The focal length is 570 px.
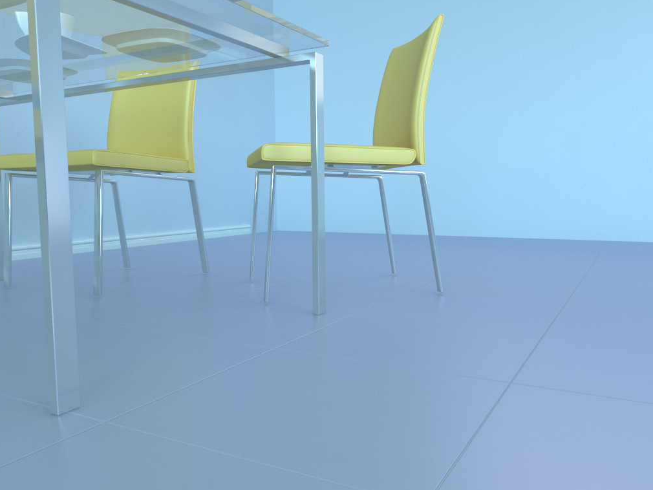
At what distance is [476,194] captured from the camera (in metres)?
3.30

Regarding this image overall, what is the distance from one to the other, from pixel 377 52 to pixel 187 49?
2509mm

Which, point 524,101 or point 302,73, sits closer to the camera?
point 524,101

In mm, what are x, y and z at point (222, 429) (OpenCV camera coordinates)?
(-117, 207, 642)

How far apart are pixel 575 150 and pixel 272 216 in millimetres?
2233

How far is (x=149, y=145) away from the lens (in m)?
1.87

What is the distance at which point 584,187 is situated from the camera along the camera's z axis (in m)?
3.00

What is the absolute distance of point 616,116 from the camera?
9.49 ft

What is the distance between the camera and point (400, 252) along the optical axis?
8.21 ft

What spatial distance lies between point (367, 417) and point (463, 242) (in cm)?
241

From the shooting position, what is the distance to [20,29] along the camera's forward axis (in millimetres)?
1090

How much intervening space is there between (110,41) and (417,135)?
731 millimetres

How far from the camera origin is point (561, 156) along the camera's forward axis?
9.99 ft

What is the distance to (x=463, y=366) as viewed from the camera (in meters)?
0.86

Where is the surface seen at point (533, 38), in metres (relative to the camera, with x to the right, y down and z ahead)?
(1.11, -1.11, 3.07)

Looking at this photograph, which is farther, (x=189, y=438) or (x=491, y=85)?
(x=491, y=85)

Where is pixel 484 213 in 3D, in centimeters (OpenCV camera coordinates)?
(91, -18, 329)

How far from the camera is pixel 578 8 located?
294 cm

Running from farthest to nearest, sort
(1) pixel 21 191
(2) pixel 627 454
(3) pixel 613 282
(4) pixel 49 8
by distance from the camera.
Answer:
1. (1) pixel 21 191
2. (3) pixel 613 282
3. (4) pixel 49 8
4. (2) pixel 627 454

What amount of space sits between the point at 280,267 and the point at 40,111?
4.66 ft

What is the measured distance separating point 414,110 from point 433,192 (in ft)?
6.75

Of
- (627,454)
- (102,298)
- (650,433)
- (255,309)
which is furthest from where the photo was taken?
(102,298)
